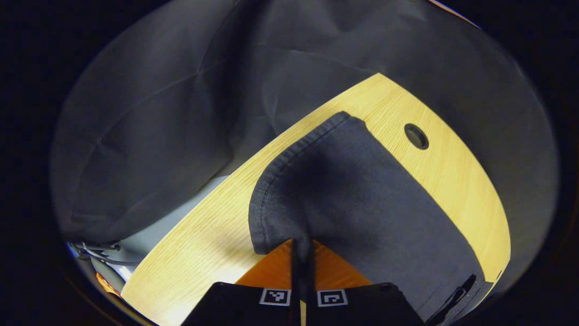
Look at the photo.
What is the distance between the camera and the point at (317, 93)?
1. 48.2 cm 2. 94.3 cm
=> 1.
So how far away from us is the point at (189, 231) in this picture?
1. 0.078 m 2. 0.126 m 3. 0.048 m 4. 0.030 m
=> 2.
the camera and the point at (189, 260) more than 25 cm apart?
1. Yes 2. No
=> 2.
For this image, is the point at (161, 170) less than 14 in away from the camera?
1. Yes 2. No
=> 2.
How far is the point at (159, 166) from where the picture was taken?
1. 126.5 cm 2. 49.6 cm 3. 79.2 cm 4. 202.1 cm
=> 2.
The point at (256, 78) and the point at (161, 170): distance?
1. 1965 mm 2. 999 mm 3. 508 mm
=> 3.
